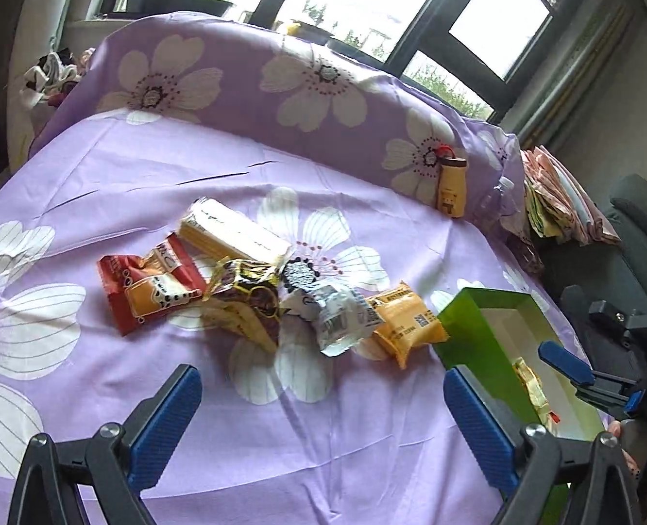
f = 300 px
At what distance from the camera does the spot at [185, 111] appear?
About 44.4 centimeters
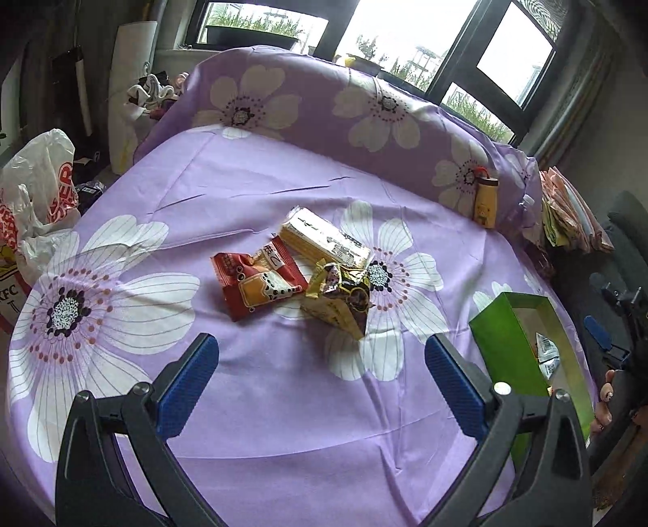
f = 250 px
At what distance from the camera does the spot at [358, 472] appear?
About 13.8 centimeters
